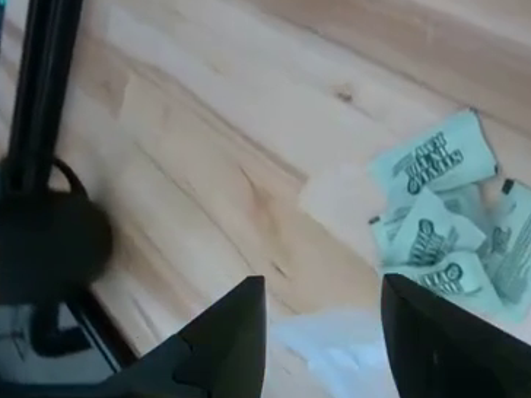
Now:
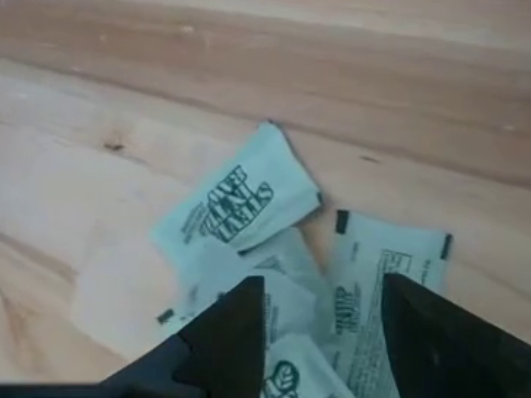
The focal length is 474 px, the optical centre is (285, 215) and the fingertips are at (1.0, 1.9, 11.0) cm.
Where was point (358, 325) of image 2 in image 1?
[505, 251]
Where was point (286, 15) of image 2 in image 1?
[496, 28]
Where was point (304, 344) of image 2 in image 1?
[470, 258]
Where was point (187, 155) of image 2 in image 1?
[403, 117]
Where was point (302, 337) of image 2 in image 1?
[471, 254]
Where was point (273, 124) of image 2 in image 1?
[472, 110]
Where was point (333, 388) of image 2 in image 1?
[483, 284]
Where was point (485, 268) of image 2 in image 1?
out of view
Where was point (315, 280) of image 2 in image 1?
[482, 221]
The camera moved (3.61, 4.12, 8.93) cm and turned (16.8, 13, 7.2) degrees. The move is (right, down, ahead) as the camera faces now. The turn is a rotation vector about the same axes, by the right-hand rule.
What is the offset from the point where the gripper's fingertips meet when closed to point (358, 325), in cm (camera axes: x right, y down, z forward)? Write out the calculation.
In image 1: (505, 251)
Lens distortion: small
Without the rotation = (505, 251) rotated by (-16.8, -13, -7.2) degrees = (404, 368)
Parallax in x = 404 - 358 = 46 px
Pixels from centre = 404 - 285 = 119 px
Depth = (focal length * move right - pixels from centre * move ahead) / parallax = (474 * 3.61 - 119 * 8.93) / 46 = (1711.14 - 1062.67) / 46 = 648.47 / 46 = 14.1 cm
Right of the camera = (x - centre x) * depth / focal length = (358 - 285) * 14.1 / 474 = 2.2 cm
Down from the camera = (y - centre y) * depth / focal length = (325 - 215) * 14.1 / 474 = 3.3 cm
From the fingertips = (right, down, depth) - fingertips = (2.2, 3.3, 14.1) - (1.0, 1.9, 11.0) = (1.2, 1.4, 3.1) cm
Between the fingers? no
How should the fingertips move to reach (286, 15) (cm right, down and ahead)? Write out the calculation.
In image 1: (496, 28)
Lens distortion: small
Without the rotation = (496, 28) rotated by (-16.8, -13, -7.2) degrees = (354, 168)
Parallax in y = 168 - 15 = 153 px
Pixels from centre = 168 - 215 = -47 px
Depth = (focal length * move down - pixels from centre * move ahead) / parallax = (474 * 4.12 - (-47) * 8.93) / 153 = (1952.88 - (-419.71)) / 153 = 2372.59 / 153 = 15.5 cm
Right of the camera = (x - centre x) * depth / focal length = (286 - 285) * 15.5 / 474 = 0.0 cm
Down from the camera = (y - centre y) * depth / focal length = (15 - 215) * 15.5 / 474 = -6.5 cm
From the fingertips = (right, down, depth) - fingertips = (0.0, -6.5, 15.5) - (1.0, 1.9, 11.0) = (-1.0, -8.4, 4.5) cm
Between the fingers? no
